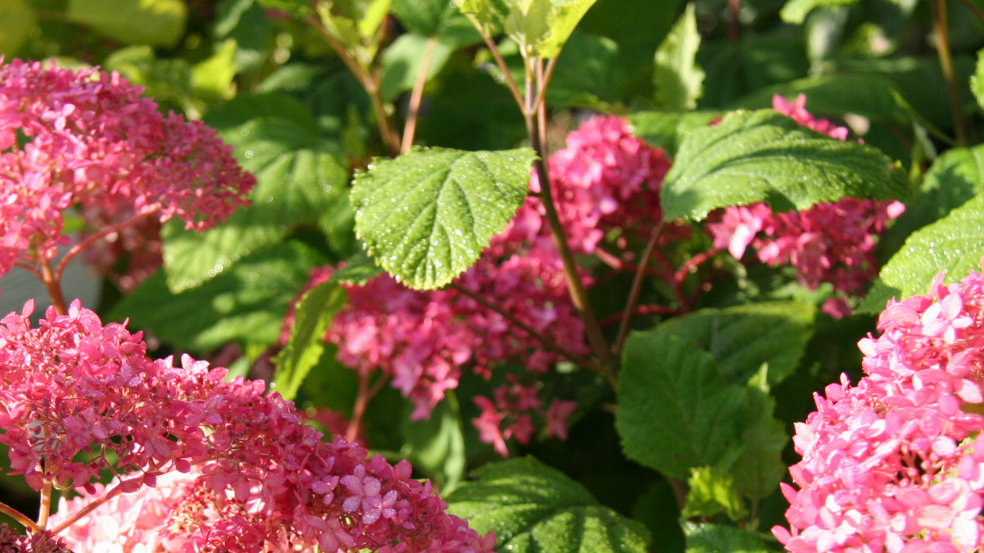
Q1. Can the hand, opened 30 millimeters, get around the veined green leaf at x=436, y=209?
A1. no

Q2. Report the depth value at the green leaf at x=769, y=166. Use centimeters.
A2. Around 61.6 centimeters.

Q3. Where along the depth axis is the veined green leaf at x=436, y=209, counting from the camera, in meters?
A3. Roughly 0.591 meters.

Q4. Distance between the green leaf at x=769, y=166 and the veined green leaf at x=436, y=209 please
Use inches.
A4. 4.8 inches or so.

